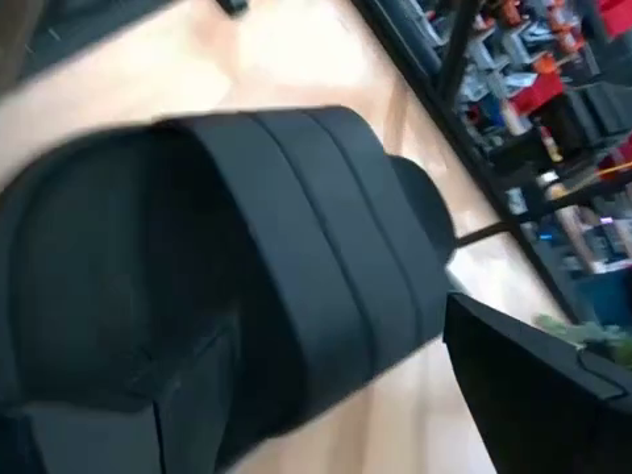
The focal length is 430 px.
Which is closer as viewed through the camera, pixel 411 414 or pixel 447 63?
pixel 411 414

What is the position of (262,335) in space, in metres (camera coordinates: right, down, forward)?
(-0.013, 0.024, 0.104)

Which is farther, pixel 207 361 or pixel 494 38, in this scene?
pixel 494 38

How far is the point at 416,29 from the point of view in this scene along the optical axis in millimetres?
472

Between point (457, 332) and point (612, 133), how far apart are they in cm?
50.2

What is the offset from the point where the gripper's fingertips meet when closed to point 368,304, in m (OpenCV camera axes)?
(0.008, 0.000, 0.010)

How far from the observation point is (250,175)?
10.9 centimetres

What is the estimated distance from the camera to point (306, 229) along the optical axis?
0.370 ft

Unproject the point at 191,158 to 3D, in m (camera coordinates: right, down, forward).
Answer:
(-0.033, -0.020, 0.111)

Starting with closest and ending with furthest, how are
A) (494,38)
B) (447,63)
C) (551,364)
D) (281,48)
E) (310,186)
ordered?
(551,364) < (310,186) < (281,48) < (447,63) < (494,38)

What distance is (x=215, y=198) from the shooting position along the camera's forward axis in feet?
0.350

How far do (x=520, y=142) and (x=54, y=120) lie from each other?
1.743ft

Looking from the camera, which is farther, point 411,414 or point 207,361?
point 411,414

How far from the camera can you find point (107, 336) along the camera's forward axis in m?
0.100

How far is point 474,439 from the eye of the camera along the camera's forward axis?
0.254 metres

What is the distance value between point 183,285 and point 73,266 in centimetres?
2.7

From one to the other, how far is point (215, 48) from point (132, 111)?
3.23 inches

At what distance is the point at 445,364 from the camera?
0.878 feet

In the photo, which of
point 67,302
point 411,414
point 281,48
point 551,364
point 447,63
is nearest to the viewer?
point 551,364

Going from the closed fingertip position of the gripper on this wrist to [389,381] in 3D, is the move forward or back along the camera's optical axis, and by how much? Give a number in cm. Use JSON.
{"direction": "forward", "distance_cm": 10.3}

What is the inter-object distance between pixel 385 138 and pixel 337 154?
0.231 metres

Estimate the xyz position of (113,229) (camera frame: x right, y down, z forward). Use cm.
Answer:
(-5.3, -0.2, 11.0)

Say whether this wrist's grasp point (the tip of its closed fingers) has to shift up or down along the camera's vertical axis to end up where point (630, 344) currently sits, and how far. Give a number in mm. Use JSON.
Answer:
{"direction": "down", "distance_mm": 98}

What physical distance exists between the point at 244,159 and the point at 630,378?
0.089 meters

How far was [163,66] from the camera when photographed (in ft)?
0.609

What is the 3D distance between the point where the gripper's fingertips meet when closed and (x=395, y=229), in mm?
43

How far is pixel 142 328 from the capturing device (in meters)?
0.106
